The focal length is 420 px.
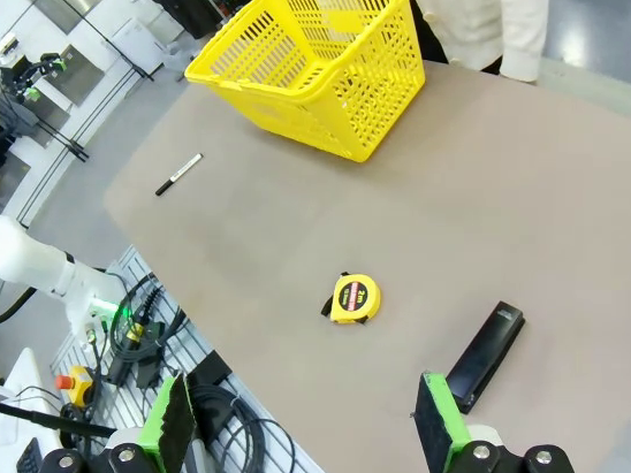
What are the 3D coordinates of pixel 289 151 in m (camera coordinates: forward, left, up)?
(0.728, 0.045, 0.151)

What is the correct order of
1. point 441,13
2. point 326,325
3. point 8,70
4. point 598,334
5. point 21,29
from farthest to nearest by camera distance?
point 21,29 > point 8,70 > point 441,13 > point 326,325 > point 598,334

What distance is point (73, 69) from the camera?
3595mm

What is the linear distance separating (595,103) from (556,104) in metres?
1.328

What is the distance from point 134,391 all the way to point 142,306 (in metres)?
0.207

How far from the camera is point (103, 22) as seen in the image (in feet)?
11.681

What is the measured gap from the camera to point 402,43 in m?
0.548

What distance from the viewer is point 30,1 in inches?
116.13

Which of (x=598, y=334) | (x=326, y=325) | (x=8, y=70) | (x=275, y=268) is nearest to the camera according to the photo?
(x=598, y=334)

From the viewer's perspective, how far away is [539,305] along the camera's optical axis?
0.408 metres

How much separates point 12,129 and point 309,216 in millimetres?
4283

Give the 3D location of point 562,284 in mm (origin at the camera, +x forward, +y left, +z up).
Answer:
(404, -273, -51)

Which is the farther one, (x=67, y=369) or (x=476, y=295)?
(x=67, y=369)

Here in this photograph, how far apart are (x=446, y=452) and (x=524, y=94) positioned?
1.922 feet

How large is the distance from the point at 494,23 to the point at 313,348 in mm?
632

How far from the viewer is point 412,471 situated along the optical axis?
38.6 cm

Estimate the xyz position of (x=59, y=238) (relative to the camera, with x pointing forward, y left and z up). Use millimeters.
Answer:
(3290, 2310, -2)

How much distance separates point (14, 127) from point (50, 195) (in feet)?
2.918

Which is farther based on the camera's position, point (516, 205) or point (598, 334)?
point (516, 205)

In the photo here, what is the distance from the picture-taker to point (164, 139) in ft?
3.288

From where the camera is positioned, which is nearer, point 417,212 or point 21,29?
point 417,212

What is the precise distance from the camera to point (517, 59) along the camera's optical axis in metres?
0.594

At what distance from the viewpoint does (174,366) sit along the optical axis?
32.05 inches
